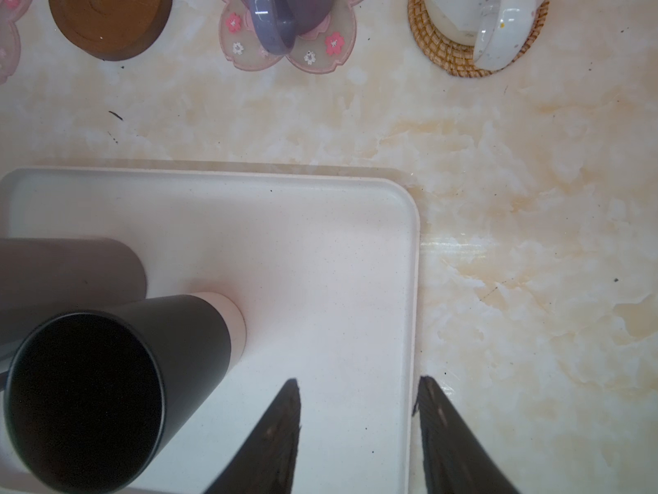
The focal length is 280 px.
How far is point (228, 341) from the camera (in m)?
0.207
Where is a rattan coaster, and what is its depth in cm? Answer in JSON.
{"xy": [451, 55], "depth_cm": 21.9}
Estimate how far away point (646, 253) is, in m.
0.213
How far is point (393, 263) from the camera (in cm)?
22.7
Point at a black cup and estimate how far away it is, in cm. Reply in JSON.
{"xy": [153, 345], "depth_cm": 13.9}
